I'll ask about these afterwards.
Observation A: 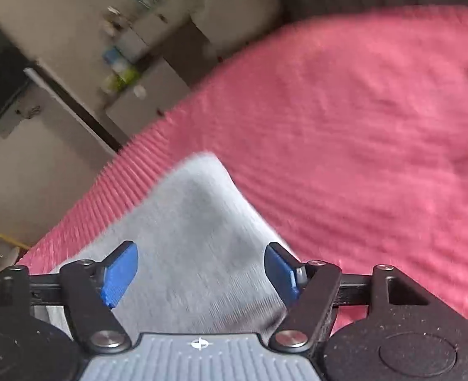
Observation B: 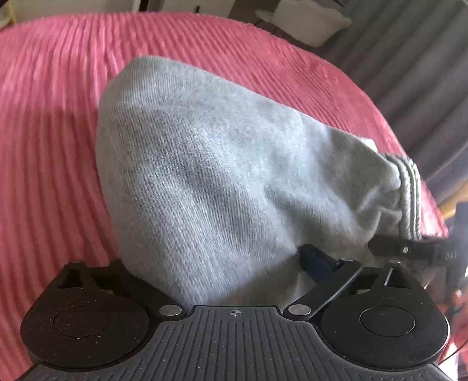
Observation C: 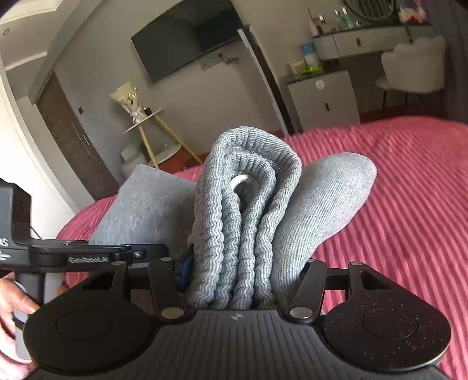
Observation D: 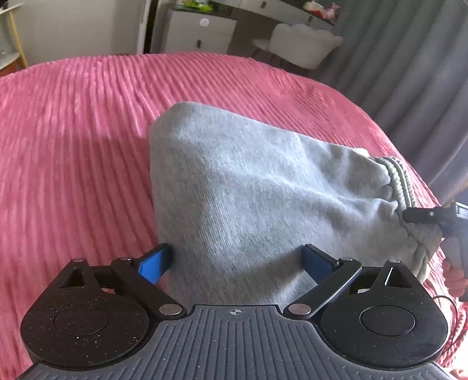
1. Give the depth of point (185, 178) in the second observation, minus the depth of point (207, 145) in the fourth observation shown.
-6.5 centimetres
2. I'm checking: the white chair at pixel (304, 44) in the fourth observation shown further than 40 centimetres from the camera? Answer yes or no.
Yes
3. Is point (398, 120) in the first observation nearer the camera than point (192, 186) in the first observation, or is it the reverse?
Point (398, 120) in the first observation
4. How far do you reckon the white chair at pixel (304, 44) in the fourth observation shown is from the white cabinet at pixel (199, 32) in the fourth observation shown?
61.4 centimetres
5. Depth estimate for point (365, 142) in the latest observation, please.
41.9 centimetres
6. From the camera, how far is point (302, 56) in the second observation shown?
40.2 centimetres
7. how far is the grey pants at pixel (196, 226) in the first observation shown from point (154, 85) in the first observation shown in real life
125.9 centimetres
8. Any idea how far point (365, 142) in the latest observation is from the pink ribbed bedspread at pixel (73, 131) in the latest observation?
53.2 centimetres
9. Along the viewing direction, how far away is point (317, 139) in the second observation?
15.8 centimetres
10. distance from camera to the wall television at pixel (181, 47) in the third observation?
141.4 centimetres
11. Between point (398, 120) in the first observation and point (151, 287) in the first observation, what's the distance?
27.2 centimetres
